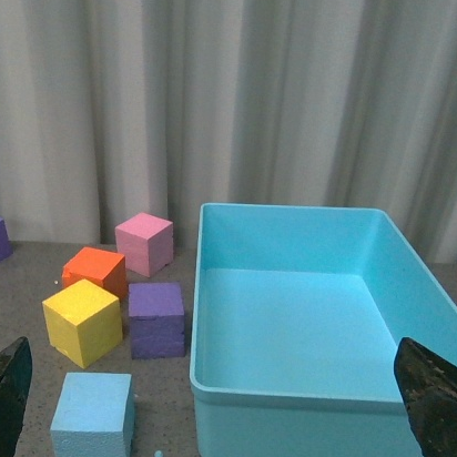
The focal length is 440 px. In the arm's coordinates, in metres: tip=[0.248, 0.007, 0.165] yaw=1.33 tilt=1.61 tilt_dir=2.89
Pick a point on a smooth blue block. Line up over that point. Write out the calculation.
Smooth blue block: at (93, 422)
Going straight down, the gripper lands: below the picture
Gap right in the picture: about -0.073 m
Gap up in the picture: about 0.168 m
Picture right, in the arm's axes = (cos(yaw), sin(yaw)) = (cos(1.33), sin(1.33)) = (0.238, 0.971)
Picture up, in the arm's axes = (-sin(yaw), cos(yaw)) = (-0.971, 0.238)
Move = gap right * picture right + gap up * picture up = -0.073 * (0.238, 0.971) + 0.168 * (-0.971, 0.238) = (-0.181, -0.031) m
Target = tip + move = (0.248, 0.007) + (-0.181, -0.031) = (0.067, -0.024) m
Length of the move = sqrt((-0.181)^2 + (-0.031)^2) = 0.184 m
Lined up to begin with (within 0.02 m)? 0.184 >= 0.02, so no
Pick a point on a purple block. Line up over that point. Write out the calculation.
Purple block: at (159, 318)
Going straight down, the gripper lands: below the picture
Gap right in the picture: about -0.023 m
Gap up in the picture: about 0.295 m
Picture right, in the arm's axes = (cos(yaw), sin(yaw)) = (cos(1.33), sin(1.33)) = (0.238, 0.971)
Picture up, in the arm's axes = (-sin(yaw), cos(yaw)) = (-0.971, 0.238)
Move = gap right * picture right + gap up * picture up = -0.023 * (0.238, 0.971) + 0.295 * (-0.971, 0.238) = (-0.292, 0.048) m
Target = tip + move = (0.248, 0.007) + (-0.292, 0.048) = (-0.044, 0.055) m
Length of the move = sqrt((-0.292)^2 + 0.048^2) = 0.296 m
Lined up to begin with (within 0.02 m)? 0.296 >= 0.02, so no
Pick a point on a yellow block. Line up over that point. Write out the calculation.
Yellow block: at (82, 320)
Going straight down, the gripper lands: below the picture
Gap right in the picture: about -0.100 m
Gap up in the picture: about 0.284 m
Picture right, in the arm's axes = (cos(yaw), sin(yaw)) = (cos(1.33), sin(1.33)) = (0.238, 0.971)
Picture up, in the arm's axes = (-sin(yaw), cos(yaw)) = (-0.971, 0.238)
Move = gap right * picture right + gap up * picture up = -0.100 * (0.238, 0.971) + 0.284 * (-0.971, 0.238) = (-0.300, -0.030) m
Target = tip + move = (0.248, 0.007) + (-0.300, -0.030) = (-0.052, -0.023) m
Length of the move = sqrt((-0.300)^2 + (-0.030)^2) = 0.301 m
Lined up to begin with (within 0.02 m)? 0.301 >= 0.02, so no
